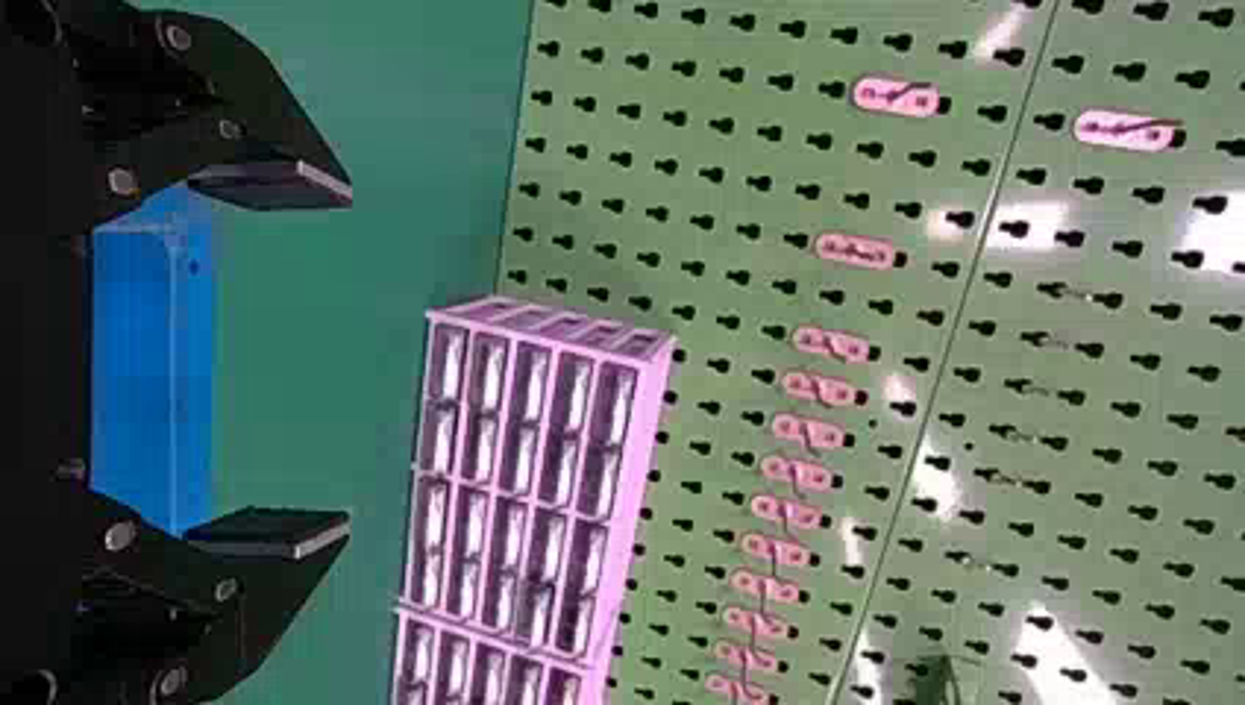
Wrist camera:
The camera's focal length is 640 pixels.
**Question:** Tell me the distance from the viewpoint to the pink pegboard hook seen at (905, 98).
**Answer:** The pink pegboard hook seen at (905, 98) has a depth from the camera of 60.1 centimetres.

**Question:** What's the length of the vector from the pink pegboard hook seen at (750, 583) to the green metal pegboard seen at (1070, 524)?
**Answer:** A straight line from the pink pegboard hook seen at (750, 583) to the green metal pegboard seen at (1070, 524) would be 34.0 centimetres long.

